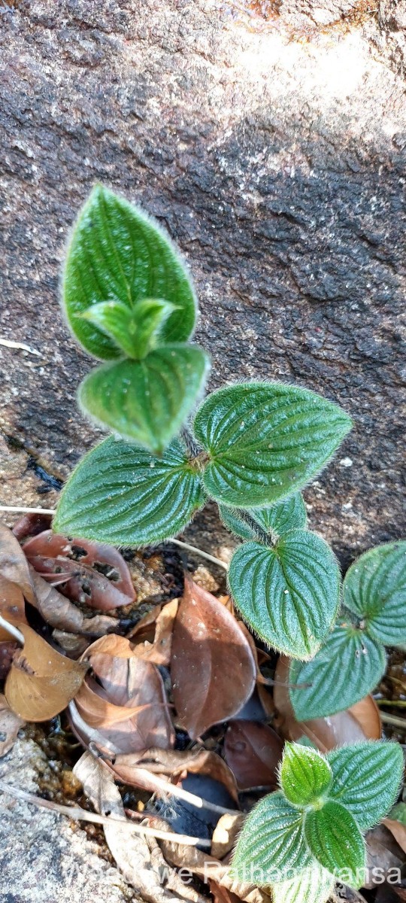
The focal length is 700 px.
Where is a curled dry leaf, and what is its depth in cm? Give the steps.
Pixel: (208, 662)
Opposite edges: (201, 588), (213, 723)
Size in the image = √((213 − 201)² + (723 − 588)²) = 136 px
Physical size ≈ 4.2 cm
Depth = focal length × physical size / size in the image = 700 × 4.2 / 136 = 21.6 cm
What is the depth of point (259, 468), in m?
0.156
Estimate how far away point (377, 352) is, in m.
0.193
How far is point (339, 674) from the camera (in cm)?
21.8
